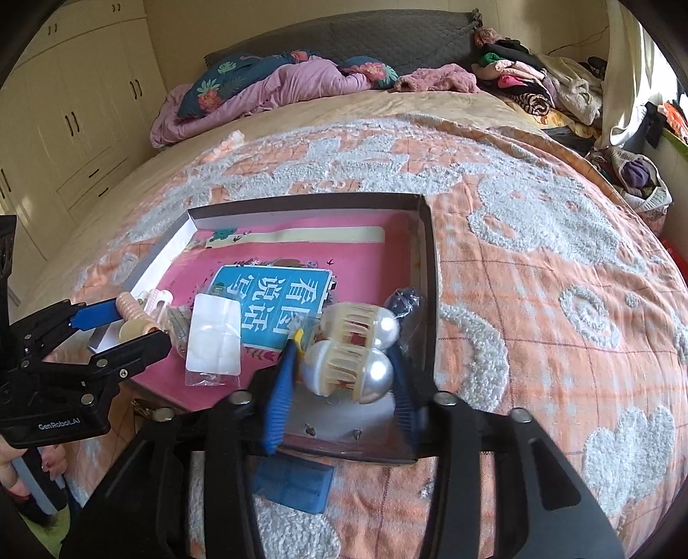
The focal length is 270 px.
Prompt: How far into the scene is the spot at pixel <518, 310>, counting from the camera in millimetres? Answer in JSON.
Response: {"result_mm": 169}

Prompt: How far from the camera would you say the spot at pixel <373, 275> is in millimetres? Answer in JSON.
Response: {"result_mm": 224}

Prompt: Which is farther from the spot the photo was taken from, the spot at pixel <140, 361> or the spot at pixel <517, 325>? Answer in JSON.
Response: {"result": "spot at pixel <517, 325>"}

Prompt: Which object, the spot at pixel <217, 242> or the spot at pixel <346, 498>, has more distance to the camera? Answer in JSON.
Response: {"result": "spot at pixel <217, 242>"}

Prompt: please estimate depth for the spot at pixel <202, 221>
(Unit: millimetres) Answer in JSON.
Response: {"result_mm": 317}

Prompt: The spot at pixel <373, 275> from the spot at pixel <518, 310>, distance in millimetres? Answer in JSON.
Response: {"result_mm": 125}

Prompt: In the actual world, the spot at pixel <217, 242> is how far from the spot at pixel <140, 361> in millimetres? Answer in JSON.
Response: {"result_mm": 218}

